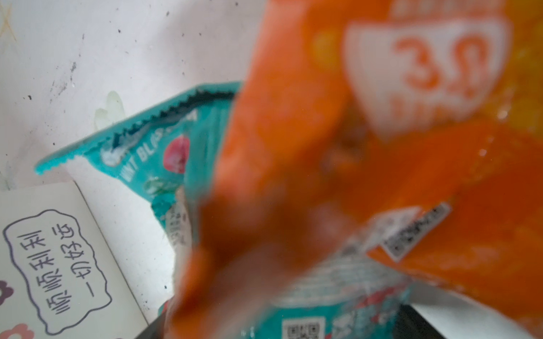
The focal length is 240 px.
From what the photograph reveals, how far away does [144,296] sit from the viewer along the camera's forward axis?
18.6 centimetres

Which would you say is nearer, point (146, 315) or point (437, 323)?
point (437, 323)

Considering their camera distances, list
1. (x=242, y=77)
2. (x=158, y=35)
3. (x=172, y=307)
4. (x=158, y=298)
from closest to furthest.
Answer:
1. (x=172, y=307)
2. (x=242, y=77)
3. (x=158, y=35)
4. (x=158, y=298)

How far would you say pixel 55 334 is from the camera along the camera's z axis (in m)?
0.141

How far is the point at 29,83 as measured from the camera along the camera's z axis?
0.694 feet

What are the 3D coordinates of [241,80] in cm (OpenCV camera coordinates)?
(-1.4, -3.9, 11.8)

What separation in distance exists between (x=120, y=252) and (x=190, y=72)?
14.2 cm

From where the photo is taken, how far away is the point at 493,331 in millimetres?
82

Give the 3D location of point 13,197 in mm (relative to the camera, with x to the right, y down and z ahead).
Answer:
(-167, 17, 170)

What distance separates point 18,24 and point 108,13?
0.353 ft

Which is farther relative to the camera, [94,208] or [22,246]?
[94,208]

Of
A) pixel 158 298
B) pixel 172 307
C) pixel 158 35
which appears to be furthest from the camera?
pixel 158 298

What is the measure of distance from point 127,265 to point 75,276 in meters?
0.031

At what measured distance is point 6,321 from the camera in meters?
0.129

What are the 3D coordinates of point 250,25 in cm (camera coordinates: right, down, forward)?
(-0.9, -6.0, 11.2)

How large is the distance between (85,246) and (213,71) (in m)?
0.153

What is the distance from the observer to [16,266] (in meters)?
0.146

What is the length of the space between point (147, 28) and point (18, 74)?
0.158 m

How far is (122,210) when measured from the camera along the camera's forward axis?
0.181 meters

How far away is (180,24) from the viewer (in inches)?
5.16

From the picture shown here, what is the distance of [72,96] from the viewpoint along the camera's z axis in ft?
0.614

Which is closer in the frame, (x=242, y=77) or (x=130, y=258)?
(x=242, y=77)

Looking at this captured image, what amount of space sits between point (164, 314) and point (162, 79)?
0.369 feet
